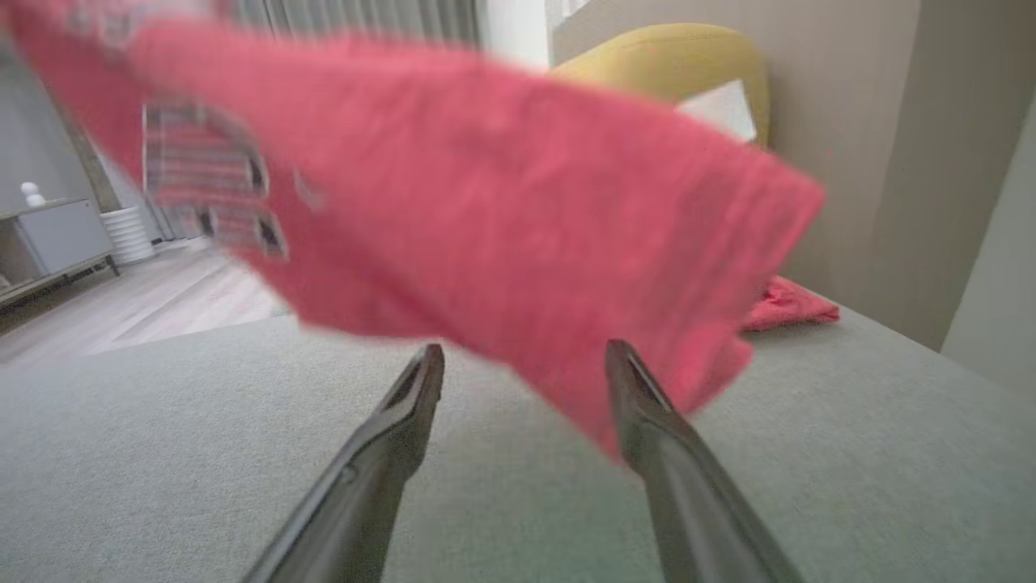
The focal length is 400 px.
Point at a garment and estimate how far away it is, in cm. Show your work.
Pixel: (789, 304)
Edges: (786, 279), (791, 323)
Apparent span = sqrt((791 - 786)**2 + (323 - 279)**2) = 44 px
Physical span ~ 3.8 cm
Depth = focal length * physical span / apparent span = 400 * 3.8 / 44 = 34.5 cm
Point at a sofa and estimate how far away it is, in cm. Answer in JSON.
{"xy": [161, 453], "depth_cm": 27.3}
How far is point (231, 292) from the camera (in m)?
1.892
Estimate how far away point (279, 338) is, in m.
0.414
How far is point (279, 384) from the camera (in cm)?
33.2
